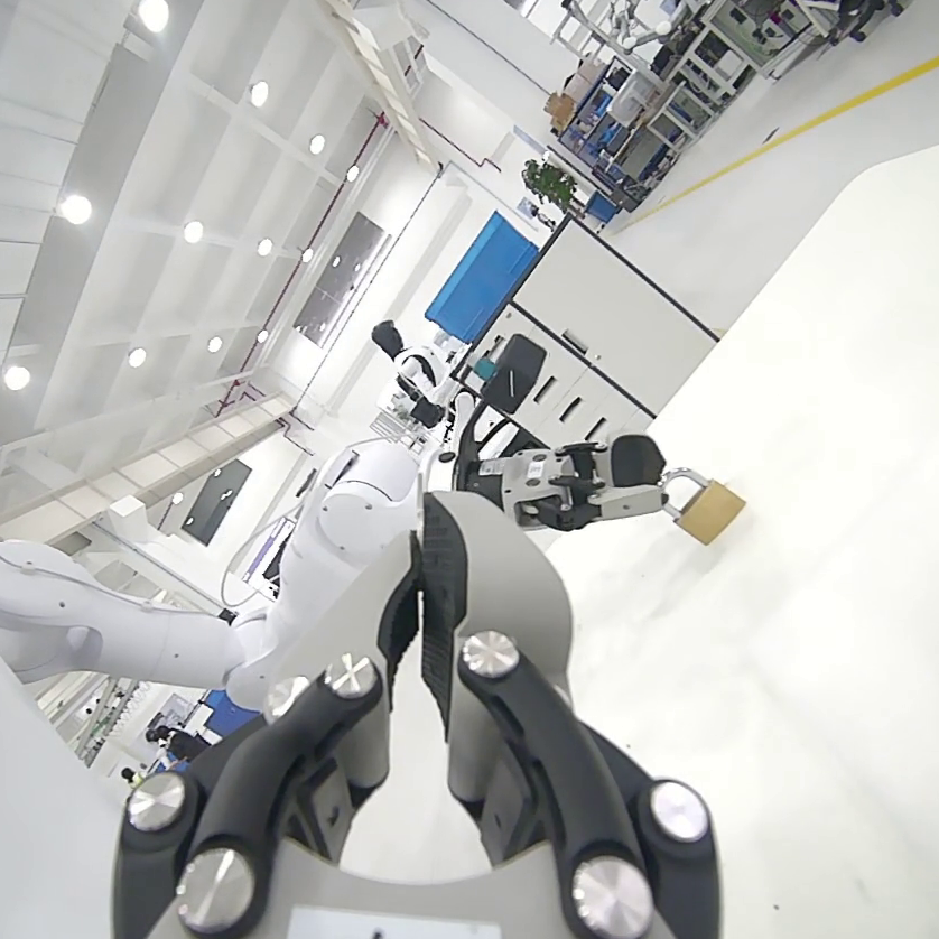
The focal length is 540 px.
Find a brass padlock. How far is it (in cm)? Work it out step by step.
Position in the image: (708, 512)
Edge pixels: (677, 525), (712, 481)
Size in pixels = sqrt((712 - 677)^2 + (525 - 481)^2) = 56 px
Physical size: about 4.0 cm
Depth = focal length * physical size / size in pixels = 540 * 4.0 / 56 = 38.6 cm
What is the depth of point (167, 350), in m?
5.04
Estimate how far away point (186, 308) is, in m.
4.88
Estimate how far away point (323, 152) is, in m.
5.15
